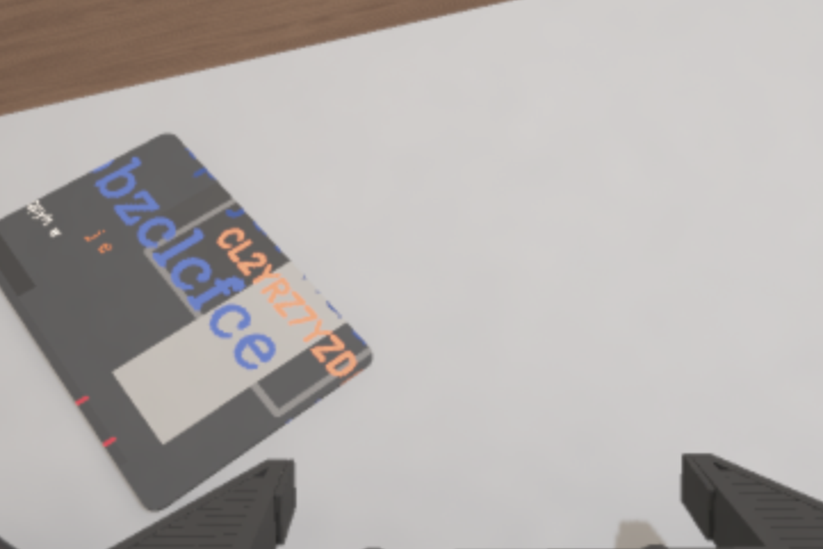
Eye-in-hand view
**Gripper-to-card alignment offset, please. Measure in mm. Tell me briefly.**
66 millimetres left and 19 millimetres up.

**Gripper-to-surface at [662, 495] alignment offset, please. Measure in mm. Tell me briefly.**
34 millimetres right and 8 millimetres down.

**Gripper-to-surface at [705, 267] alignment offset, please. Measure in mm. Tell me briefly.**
52 millimetres right and 29 millimetres up.

